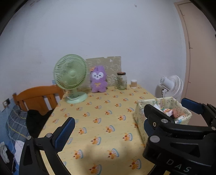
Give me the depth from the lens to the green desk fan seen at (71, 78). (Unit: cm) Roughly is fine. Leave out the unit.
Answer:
44
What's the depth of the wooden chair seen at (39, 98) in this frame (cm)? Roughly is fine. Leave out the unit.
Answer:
69
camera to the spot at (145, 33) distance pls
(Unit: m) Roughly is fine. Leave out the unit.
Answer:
0.62
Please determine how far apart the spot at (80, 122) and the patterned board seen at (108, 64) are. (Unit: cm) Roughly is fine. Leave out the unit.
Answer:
55
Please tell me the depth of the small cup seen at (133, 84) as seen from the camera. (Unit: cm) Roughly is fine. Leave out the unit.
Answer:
70
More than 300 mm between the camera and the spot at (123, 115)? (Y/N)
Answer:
Y.
